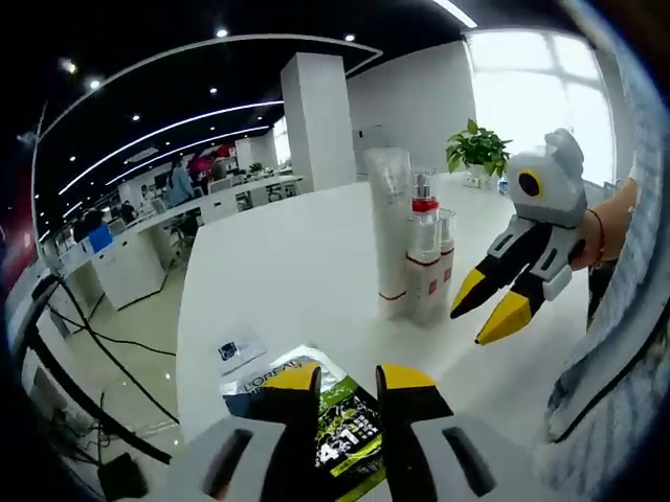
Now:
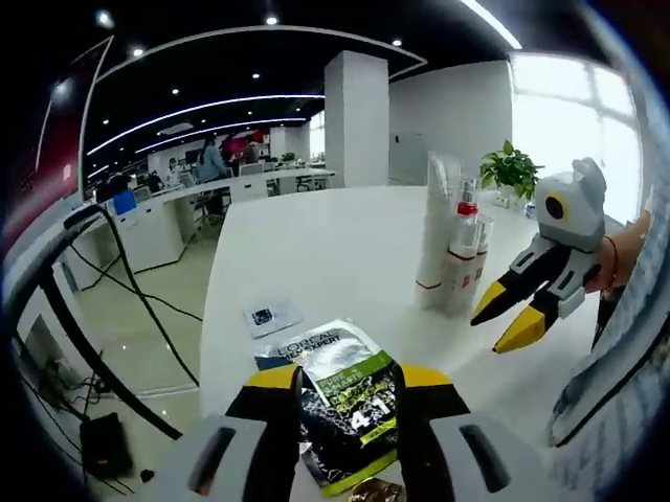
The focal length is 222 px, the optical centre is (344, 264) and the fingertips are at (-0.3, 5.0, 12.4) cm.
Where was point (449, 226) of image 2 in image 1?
[403, 231]
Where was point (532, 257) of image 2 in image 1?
[510, 240]
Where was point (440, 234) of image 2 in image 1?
[395, 240]
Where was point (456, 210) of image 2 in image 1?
[411, 209]
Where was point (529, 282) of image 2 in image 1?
[509, 267]
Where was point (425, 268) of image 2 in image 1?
[385, 277]
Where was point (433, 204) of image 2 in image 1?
[380, 209]
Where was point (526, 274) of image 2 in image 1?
[505, 258]
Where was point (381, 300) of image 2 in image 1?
[345, 317]
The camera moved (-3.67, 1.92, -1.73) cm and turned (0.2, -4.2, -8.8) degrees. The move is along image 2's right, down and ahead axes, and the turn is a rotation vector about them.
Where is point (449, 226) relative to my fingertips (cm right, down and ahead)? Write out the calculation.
Same point in image 1: (403, 231)
Lens distortion: too large to triangulate
Depth by eye ~ 21.6 cm
Right of the camera ~ 11.2 cm
Down from the camera ~ -4.1 cm
Offset = (right, down, depth) - fingertips = (11.2, -4.1, 21.6) - (-0.3, 5.0, 12.4) = (11.5, -9.1, 9.2) cm
Would closing now pinch that exact spot? no
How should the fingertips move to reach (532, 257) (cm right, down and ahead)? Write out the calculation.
Same point in image 1: (510, 240)
Lens distortion: too large to triangulate
Depth by eye ~ 16.4 cm
Right of the camera ~ 18.9 cm
Down from the camera ~ -0.7 cm
Offset = (right, down, depth) - fingertips = (18.9, -0.7, 16.4) - (-0.3, 5.0, 12.4) = (19.2, -5.7, 4.0) cm
Would closing now pinch that exact spot? no
